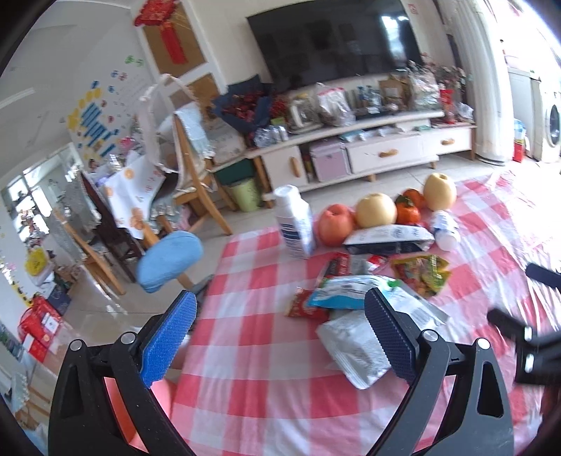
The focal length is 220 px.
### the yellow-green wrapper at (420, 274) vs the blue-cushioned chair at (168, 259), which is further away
the blue-cushioned chair

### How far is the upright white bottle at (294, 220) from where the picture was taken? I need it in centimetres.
35.4 centimetres

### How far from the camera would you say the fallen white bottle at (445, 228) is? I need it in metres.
0.289 metres

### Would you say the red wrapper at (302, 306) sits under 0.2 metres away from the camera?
no

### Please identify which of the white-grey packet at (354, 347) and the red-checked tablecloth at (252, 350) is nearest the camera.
the white-grey packet

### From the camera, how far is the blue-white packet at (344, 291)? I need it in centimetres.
24.8 centimetres

